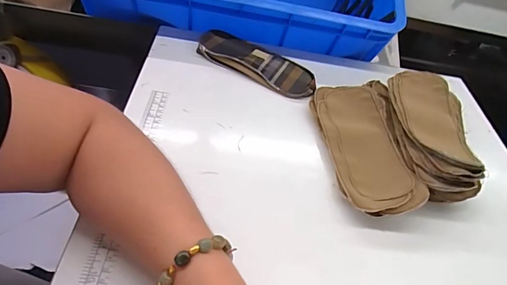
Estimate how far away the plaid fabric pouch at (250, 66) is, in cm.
55.5
